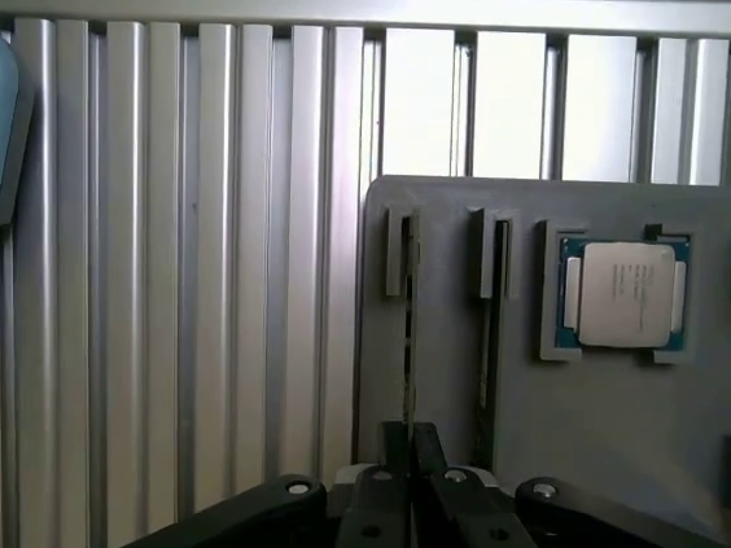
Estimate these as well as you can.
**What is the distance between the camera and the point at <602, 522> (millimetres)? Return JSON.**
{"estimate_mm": 87}

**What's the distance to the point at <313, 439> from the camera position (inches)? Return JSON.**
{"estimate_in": 8.9}

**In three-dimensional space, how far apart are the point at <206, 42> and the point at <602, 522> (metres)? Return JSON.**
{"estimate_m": 0.227}

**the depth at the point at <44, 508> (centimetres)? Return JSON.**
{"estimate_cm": 22.6}

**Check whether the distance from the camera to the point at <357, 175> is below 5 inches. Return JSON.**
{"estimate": false}

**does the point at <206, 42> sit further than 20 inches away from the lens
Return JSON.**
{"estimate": false}

